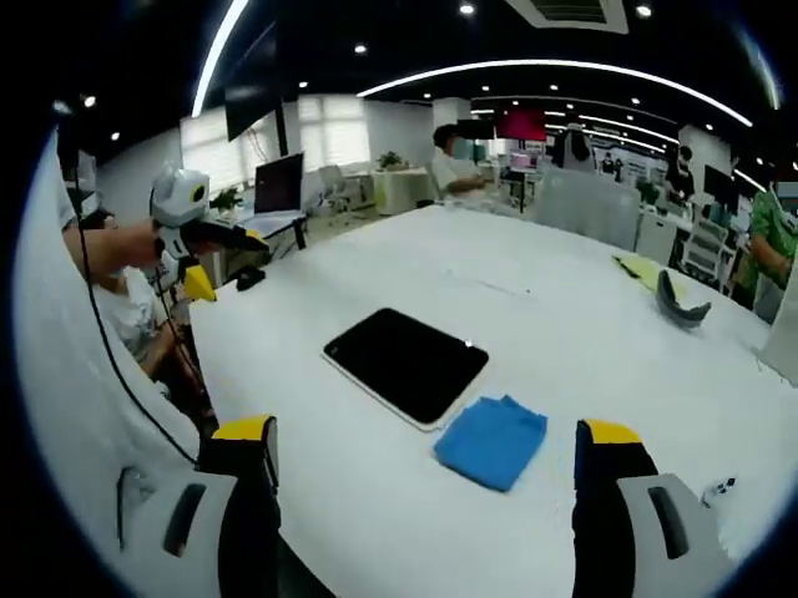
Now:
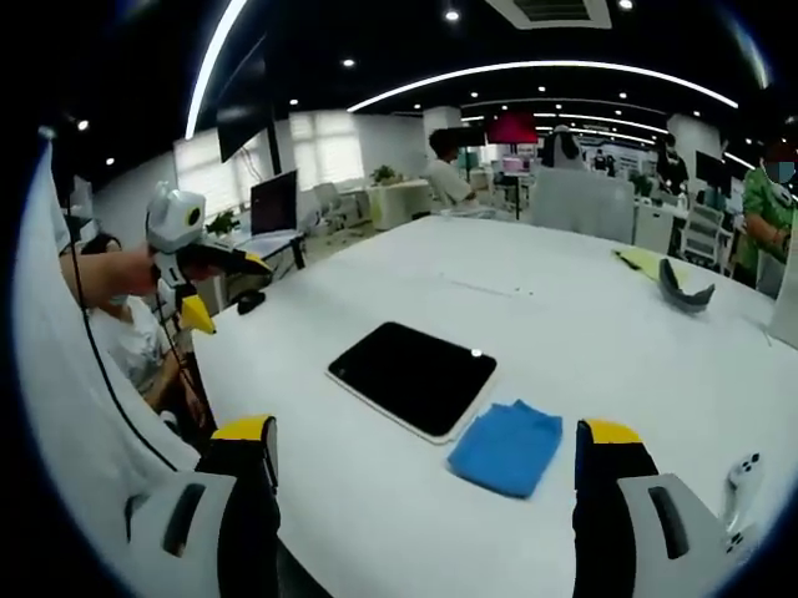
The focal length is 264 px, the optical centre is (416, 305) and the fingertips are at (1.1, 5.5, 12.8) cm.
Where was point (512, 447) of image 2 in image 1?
[497, 440]
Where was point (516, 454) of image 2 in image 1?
[501, 448]
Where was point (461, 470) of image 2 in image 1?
[447, 459]
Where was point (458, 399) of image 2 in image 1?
[448, 389]
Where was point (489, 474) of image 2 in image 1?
[474, 465]
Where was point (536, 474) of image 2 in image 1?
[518, 469]
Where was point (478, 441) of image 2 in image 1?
[464, 432]
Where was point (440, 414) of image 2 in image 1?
[430, 402]
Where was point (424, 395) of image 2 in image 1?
[416, 383]
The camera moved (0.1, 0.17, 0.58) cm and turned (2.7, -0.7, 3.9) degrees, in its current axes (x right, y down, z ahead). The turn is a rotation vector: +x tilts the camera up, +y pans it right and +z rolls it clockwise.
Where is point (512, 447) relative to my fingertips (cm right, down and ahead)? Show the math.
Same point in image 1: (497, 440)
Lens distortion: too large to triangulate
Estimated depth: about 24.7 cm
Right of the camera: about 10.6 cm
Down from the camera: about 15.6 cm
Offset = (right, down, depth) - fingertips = (10.6, 15.6, 24.7) - (1.1, 5.5, 12.8) = (9.5, 10.1, 11.9) cm
Between the fingers? no
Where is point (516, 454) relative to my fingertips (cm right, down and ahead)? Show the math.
Same point in image 1: (501, 448)
Lens distortion: too large to triangulate
Estimated depth: about 23.8 cm
Right of the camera: about 10.9 cm
Down from the camera: about 16.1 cm
Offset = (right, down, depth) - fingertips = (10.9, 16.1, 23.8) - (1.1, 5.5, 12.8) = (9.8, 10.6, 11.0) cm
Between the fingers? no
